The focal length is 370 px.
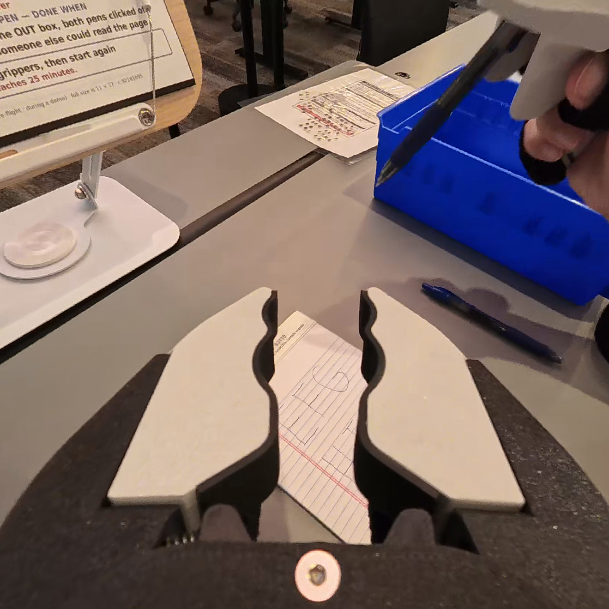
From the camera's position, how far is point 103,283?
35.9cm

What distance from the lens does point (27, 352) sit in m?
0.315

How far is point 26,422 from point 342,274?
0.952 feet

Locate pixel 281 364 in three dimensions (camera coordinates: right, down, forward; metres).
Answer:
(-0.019, 0.053, 0.316)

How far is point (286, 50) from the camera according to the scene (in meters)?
2.676

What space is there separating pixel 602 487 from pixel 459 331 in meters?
0.157

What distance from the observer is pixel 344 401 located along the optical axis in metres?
0.297

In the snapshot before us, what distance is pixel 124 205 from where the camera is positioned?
43.3 centimetres

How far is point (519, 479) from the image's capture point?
6.4cm

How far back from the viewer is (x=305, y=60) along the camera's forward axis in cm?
258.8

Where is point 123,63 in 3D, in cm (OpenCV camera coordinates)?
(-13.0, -17.2, 28.0)

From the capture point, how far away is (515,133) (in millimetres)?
487

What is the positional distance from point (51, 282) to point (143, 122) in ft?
0.584

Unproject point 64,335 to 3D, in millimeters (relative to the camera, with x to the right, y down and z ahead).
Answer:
(-203, 28, 326)

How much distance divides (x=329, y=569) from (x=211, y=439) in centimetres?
3.3

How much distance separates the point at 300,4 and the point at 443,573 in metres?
4.240

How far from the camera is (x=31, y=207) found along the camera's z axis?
0.422 m
